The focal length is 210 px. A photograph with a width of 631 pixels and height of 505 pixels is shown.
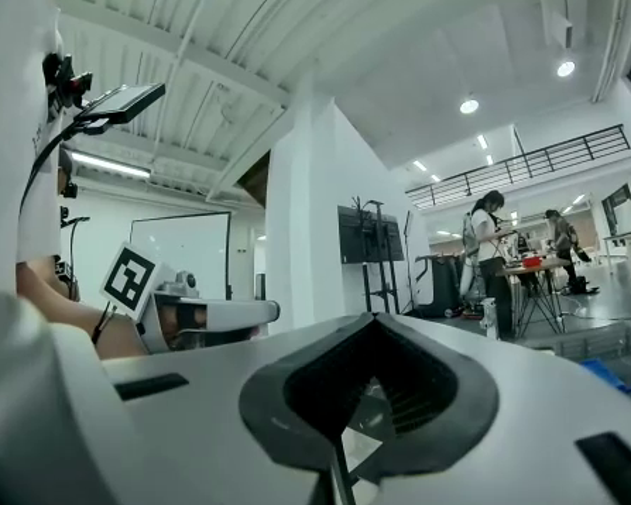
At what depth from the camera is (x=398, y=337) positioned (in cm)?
9.4

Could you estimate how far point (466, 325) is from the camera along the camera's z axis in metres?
1.505

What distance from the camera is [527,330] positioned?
1.039 metres

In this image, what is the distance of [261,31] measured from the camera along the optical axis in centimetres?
97.7

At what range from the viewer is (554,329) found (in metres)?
0.858
